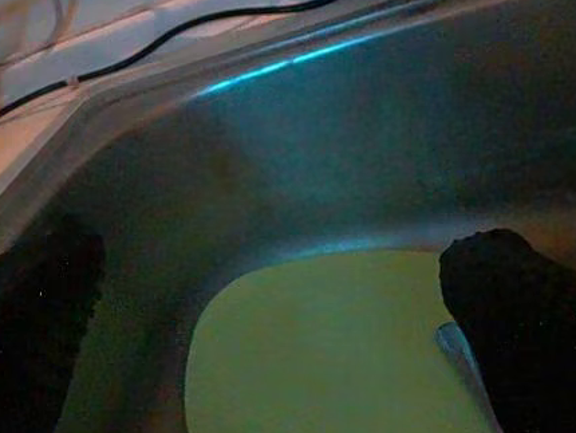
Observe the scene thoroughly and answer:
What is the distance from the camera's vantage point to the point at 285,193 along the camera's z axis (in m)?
0.394

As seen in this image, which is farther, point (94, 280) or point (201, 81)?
point (201, 81)

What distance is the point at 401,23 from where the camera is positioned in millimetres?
325

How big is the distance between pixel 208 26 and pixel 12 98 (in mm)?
207

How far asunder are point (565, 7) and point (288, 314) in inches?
9.89

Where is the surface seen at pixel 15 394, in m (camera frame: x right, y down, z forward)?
(-0.035, 0.023, 0.065)

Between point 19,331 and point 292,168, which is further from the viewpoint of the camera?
point 292,168

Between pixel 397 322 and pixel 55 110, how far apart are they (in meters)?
0.317

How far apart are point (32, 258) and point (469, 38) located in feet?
0.991

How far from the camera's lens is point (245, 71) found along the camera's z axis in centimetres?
35.4

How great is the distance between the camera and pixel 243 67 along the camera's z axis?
357 millimetres

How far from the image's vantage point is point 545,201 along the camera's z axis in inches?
14.58

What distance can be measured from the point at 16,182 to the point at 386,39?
25.1cm

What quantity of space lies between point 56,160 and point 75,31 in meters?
0.170

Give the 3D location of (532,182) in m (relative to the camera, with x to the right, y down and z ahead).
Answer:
(0.161, -0.023, 0.366)

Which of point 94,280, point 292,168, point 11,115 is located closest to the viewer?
point 94,280

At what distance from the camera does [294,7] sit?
0.399 m

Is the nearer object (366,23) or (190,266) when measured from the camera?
(366,23)

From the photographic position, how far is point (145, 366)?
0.349 metres

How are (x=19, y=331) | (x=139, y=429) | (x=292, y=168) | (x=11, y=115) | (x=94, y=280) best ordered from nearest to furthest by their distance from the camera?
(x=19, y=331), (x=94, y=280), (x=139, y=429), (x=292, y=168), (x=11, y=115)

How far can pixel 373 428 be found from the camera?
0.995ft

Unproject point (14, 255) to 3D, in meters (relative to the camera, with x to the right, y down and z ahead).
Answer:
(-0.042, 0.006, 0.078)

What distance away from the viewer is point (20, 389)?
0.066m
